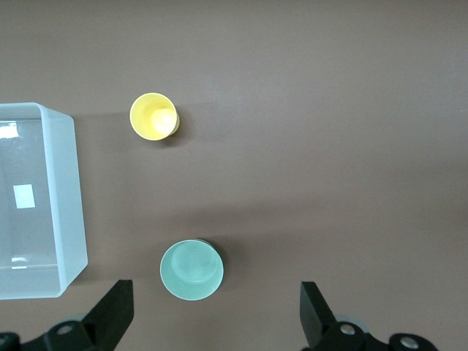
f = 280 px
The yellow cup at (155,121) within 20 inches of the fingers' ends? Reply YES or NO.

YES

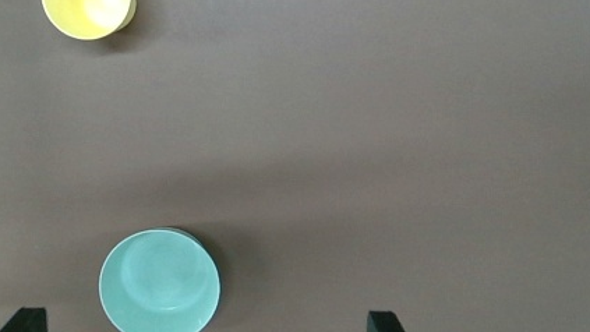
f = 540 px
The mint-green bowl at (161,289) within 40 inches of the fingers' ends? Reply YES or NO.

YES

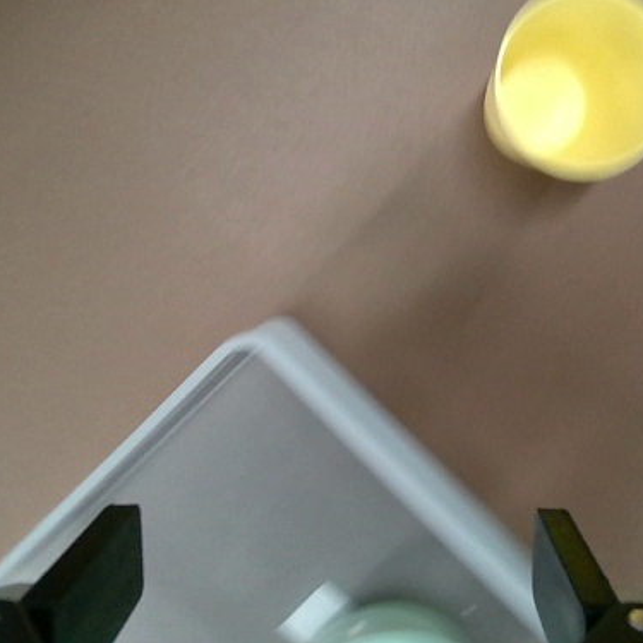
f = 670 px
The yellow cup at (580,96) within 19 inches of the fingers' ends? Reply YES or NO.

YES

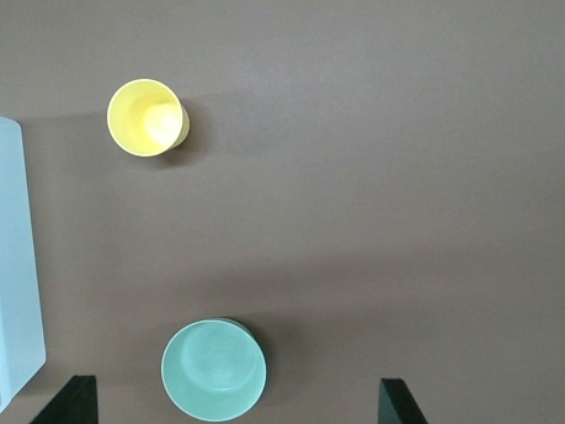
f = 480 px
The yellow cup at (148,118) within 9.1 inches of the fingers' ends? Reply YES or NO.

NO

